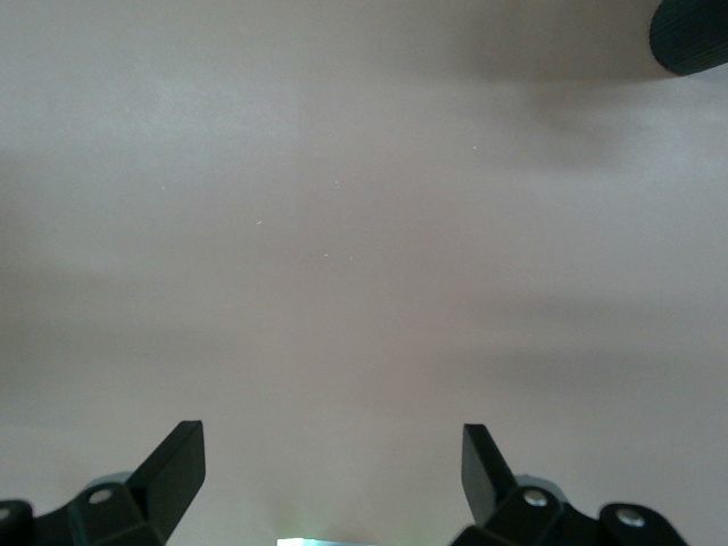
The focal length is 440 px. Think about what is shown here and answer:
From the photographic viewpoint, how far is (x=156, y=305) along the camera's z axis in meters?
0.595

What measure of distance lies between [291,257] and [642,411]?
0.515m

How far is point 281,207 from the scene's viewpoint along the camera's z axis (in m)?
0.560

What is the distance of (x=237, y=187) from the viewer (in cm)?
55.8

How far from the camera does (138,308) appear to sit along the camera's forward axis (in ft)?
1.959

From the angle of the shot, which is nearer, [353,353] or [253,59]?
[253,59]

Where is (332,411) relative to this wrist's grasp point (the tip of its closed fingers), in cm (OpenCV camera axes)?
(-3.7, 13.1, 45.0)

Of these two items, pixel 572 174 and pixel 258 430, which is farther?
pixel 258 430

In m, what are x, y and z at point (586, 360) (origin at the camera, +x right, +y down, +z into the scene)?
(0.291, 0.113, 0.581)

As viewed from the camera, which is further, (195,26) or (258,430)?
(258,430)

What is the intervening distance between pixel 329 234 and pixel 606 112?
0.365 metres

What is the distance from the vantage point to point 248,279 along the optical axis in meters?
0.581

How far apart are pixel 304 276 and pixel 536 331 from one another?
31.3 cm

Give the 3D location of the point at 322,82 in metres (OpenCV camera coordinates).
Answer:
(-0.053, -0.232, 0.528)

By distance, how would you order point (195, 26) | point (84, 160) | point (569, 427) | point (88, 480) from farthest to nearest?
point (88, 480) > point (569, 427) > point (84, 160) > point (195, 26)

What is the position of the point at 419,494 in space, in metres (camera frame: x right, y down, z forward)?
(0.076, 0.318, 0.634)

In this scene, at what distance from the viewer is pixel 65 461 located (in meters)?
0.652

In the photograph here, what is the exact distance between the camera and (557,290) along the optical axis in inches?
22.23

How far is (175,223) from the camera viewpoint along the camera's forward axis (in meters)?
0.571

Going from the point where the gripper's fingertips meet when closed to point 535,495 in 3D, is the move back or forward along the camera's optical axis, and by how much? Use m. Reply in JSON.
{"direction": "back", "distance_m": 0.061}

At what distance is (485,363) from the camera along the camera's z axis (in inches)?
23.19

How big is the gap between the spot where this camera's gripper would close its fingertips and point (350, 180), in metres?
0.424

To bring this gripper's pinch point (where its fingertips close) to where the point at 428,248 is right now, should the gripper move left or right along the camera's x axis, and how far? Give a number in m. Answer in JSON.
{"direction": "right", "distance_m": 0.089}

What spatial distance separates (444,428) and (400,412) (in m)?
0.065

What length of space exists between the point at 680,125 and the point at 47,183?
0.794 meters

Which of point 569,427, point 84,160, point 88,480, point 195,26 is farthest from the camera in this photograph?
point 88,480

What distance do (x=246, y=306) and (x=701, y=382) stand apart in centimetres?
61.4
